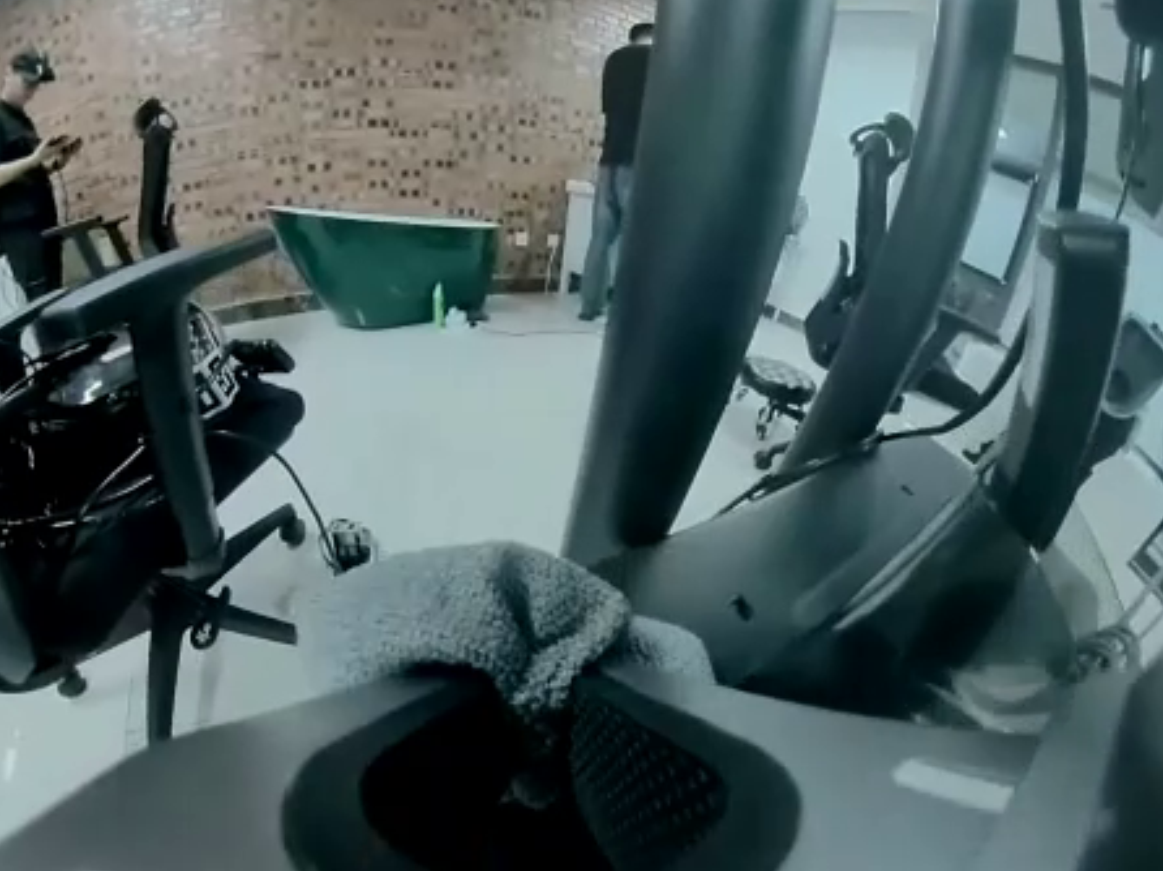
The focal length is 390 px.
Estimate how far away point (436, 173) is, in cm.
207.2
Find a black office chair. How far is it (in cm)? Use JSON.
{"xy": [176, 434], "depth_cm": 30.4}
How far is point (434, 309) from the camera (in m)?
2.07
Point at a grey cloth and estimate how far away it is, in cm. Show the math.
Position in the image: (483, 603)
Opposite edges: (495, 690), (518, 543)
Size in pixels = √((518 - 495)² + (690 - 543)²) = 149 px
Physical size ≈ 4.0 cm
Distance from the camera = focal length × physical size / size in pixels = 390 × 4.0 / 149 = 10.5 cm
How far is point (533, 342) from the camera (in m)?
2.02
